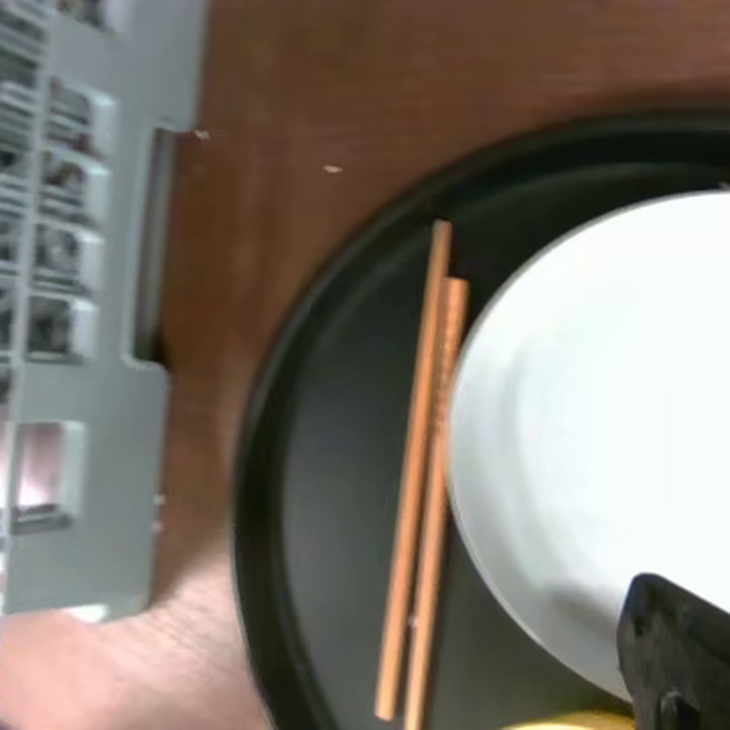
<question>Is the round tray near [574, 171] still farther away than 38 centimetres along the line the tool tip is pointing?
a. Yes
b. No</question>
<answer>b</answer>
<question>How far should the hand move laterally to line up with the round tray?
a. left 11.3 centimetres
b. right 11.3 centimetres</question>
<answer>b</answer>
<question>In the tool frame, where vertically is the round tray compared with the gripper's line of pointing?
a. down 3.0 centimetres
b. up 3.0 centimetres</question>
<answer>b</answer>
